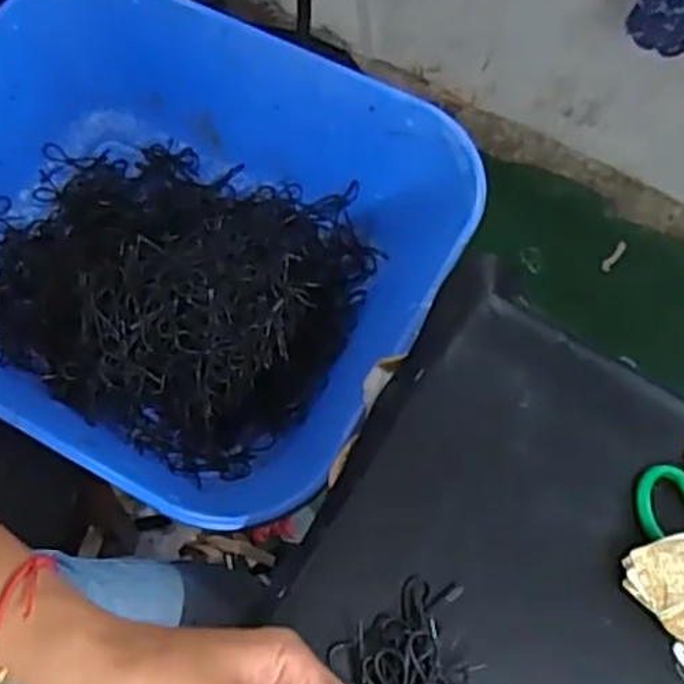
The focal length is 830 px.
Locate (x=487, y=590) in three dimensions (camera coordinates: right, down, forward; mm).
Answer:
(102, 180, 604)

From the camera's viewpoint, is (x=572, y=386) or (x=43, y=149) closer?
(x=572, y=386)

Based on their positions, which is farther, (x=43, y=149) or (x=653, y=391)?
(x=43, y=149)

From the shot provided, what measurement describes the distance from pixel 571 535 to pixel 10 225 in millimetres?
735

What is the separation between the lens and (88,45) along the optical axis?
1001 millimetres

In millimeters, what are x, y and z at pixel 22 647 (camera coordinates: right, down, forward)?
(-127, 122, 308)

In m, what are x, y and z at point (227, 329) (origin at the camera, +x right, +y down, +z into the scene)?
(-0.123, -0.013, 0.863)

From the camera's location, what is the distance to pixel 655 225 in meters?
1.62

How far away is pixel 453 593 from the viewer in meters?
0.60

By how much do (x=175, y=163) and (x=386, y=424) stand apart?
0.52 meters

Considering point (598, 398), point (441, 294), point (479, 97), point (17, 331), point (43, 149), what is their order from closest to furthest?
point (598, 398)
point (441, 294)
point (17, 331)
point (43, 149)
point (479, 97)

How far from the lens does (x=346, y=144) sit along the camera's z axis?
3.214ft

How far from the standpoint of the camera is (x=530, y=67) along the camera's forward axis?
5.082 ft

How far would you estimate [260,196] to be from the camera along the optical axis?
40.41 inches

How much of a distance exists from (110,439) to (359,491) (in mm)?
293

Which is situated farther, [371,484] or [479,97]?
[479,97]

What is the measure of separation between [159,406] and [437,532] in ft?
1.30

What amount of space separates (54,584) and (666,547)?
18.06 inches

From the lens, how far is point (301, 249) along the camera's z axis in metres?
0.96

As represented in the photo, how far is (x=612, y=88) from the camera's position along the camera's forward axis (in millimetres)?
1478

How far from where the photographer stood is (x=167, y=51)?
1.01 m

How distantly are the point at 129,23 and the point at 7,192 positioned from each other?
0.25m

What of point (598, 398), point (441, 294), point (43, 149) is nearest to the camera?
point (598, 398)
